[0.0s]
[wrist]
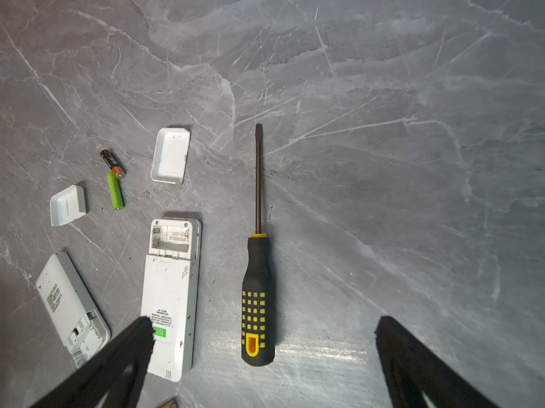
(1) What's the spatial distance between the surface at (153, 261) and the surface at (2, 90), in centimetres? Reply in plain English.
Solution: I get 45.9 centimetres.
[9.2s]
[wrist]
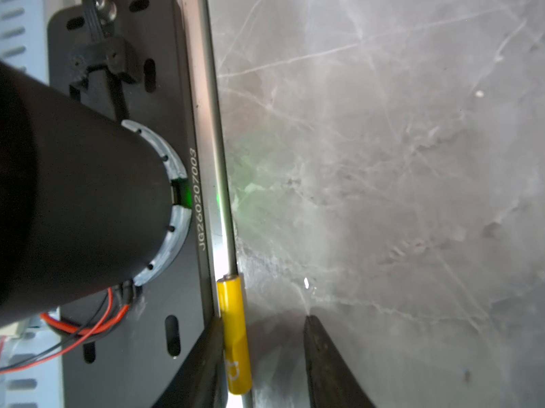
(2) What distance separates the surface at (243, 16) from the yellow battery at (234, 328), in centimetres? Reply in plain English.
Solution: It comes to 13.7 centimetres.
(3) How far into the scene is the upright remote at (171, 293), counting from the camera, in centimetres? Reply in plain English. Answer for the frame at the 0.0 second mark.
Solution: Close to 21.5 centimetres.
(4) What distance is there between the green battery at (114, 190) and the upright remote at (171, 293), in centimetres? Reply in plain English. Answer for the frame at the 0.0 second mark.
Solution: Straight line: 13.7 centimetres.
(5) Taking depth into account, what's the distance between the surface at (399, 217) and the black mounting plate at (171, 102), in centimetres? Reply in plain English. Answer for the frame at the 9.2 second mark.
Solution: Best guess: 11.1 centimetres.
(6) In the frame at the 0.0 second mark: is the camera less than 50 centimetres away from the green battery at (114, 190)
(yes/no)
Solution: Yes.
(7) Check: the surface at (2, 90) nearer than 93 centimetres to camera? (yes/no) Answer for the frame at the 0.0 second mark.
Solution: Yes.
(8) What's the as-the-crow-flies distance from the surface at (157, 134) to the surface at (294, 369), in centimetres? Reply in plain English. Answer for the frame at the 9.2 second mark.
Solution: Around 11.4 centimetres, point to point.
